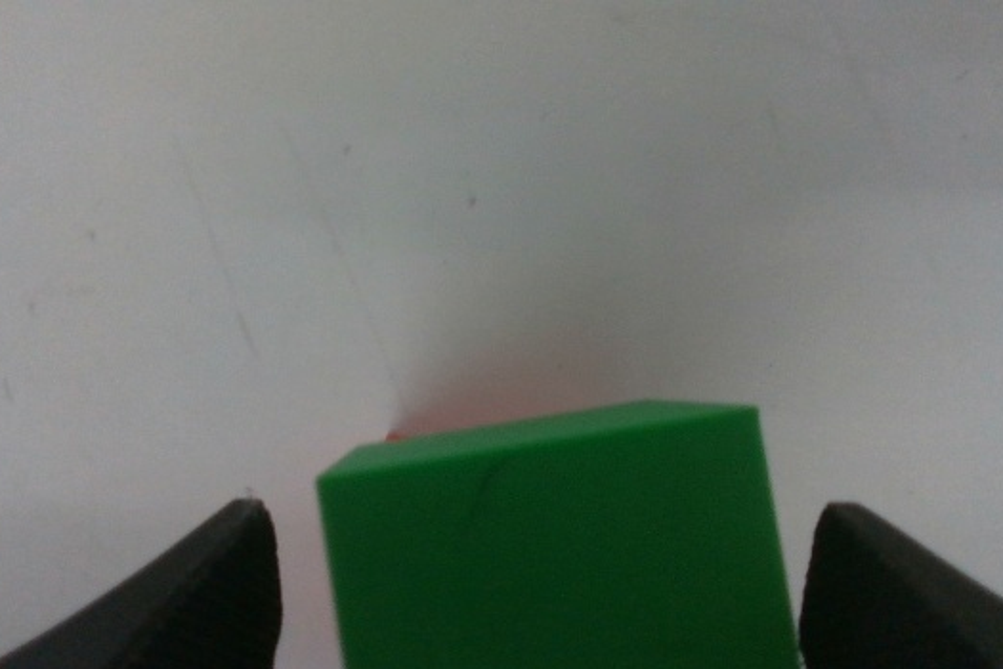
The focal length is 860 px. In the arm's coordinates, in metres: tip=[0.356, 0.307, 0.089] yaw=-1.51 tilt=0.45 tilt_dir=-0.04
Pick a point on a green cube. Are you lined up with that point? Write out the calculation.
Green cube: at (549, 557)
Spot straight below the gripper: (539, 572)
Offset right in the image: about -0.001 m
Offset up in the image: about 0.005 m
Image right, in the arm's axes = (cos(yaw), sin(yaw)) = (cos(-1.51), sin(-1.51)) = (0.061, -0.998)
Image up, in the arm's axes = (-sin(yaw), cos(yaw)) = (0.998, 0.061)
Move = offset right * image right + offset up * image up = -0.001 * (0.061, -0.998) + 0.005 * (0.998, 0.061) = (0.005, 0.001) m
New position = tip + move = (0.356, 0.307) + (0.005, 0.001) = (0.361, 0.308) m
Length of the move = sqrt(0.005^2 + 0.001^2) = 0.005 m
Lined up (within 0.02 m)? 0.005 < 0.02, so yes
